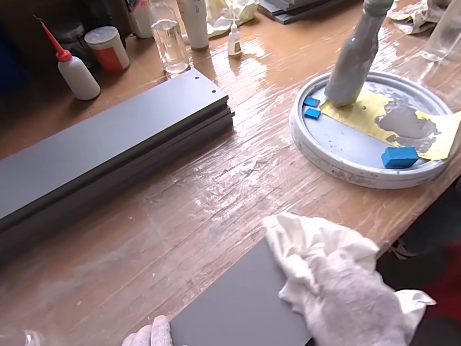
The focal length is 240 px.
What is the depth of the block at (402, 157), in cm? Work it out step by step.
Edge pixels: (381, 157), (418, 157)
True size ≈ 6.3 cm
Size in pixels = 418 - 381 = 37 px
Distance from the camera = focal length · true size / size in pixels = 240 · 6.3 / 37 = 40.9 cm
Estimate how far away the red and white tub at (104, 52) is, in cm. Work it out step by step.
Edge pixels: (98, 27), (118, 72)
True size ≈ 13.3 cm
Size in pixels = √((118 - 98)² + (72 - 27)²) = 49 px
Distance from the camera = focal length · true size / size in pixels = 240 · 13.3 / 49 = 65.1 cm
